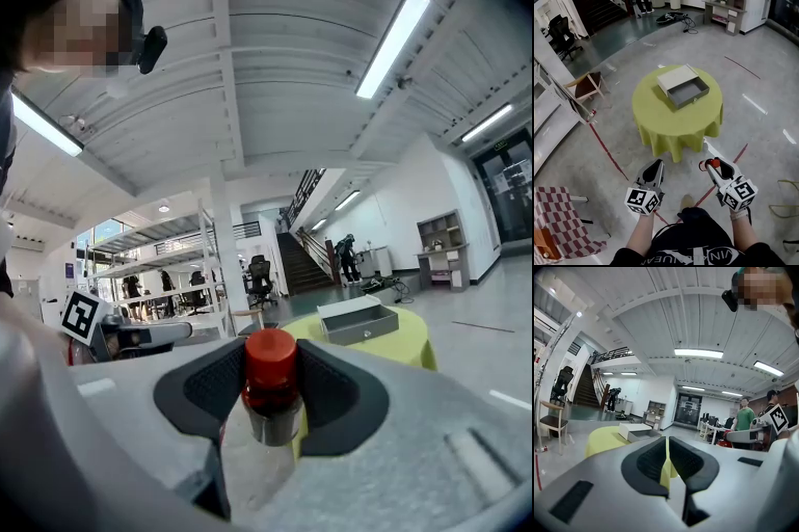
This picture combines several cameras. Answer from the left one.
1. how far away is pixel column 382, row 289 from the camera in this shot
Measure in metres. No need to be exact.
2.3 m.
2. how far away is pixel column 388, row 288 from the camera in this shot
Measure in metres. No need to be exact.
2.3 m.
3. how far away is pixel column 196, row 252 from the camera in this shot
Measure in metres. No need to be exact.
1.8 m.
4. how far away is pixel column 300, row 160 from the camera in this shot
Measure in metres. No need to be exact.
2.3 m.
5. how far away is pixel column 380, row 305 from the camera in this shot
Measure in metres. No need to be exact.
0.5 m.
